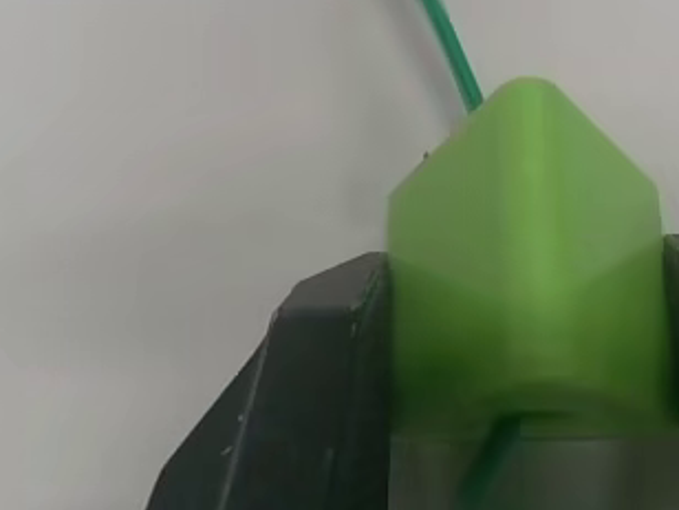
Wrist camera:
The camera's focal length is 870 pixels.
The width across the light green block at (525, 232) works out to 2.8 centimeters.
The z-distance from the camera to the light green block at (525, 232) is 8.1 centimeters.
